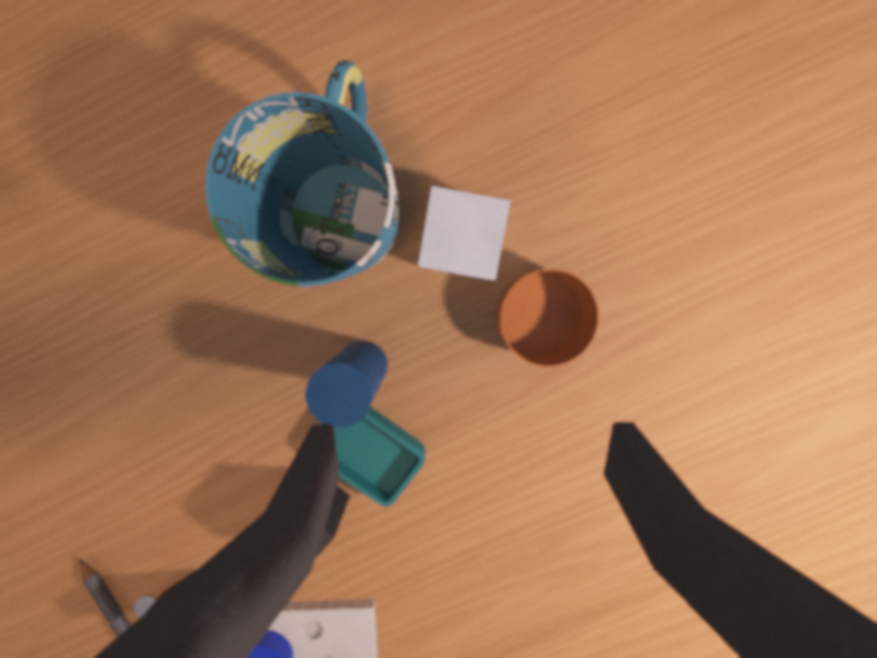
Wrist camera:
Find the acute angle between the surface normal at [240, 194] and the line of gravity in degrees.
87
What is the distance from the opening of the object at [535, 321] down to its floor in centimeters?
3.2
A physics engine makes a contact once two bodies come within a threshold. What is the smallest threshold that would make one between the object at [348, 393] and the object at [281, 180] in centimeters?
4.4
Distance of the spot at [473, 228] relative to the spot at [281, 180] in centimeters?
12.7
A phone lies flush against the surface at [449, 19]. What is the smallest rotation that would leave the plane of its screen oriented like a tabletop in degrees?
0
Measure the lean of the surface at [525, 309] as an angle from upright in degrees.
90
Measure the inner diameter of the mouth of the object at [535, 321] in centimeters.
6.3
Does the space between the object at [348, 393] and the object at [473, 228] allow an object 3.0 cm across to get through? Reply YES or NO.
YES
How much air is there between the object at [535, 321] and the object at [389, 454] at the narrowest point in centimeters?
9.9
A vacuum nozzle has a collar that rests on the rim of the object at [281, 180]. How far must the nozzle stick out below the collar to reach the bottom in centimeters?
9.8
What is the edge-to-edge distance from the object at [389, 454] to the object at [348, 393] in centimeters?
0.7
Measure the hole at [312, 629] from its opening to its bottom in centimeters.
0.4
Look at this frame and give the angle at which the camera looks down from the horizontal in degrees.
83
